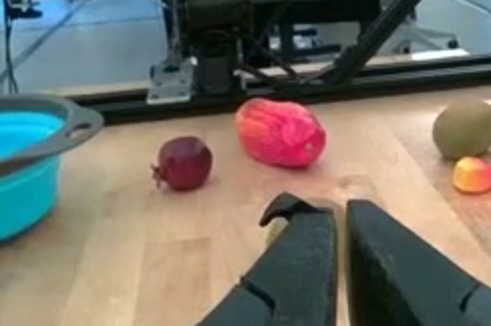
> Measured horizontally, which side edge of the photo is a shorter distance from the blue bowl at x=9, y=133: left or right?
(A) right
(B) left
B
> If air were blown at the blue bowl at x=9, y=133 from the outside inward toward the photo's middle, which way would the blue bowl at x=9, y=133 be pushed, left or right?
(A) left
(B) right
B
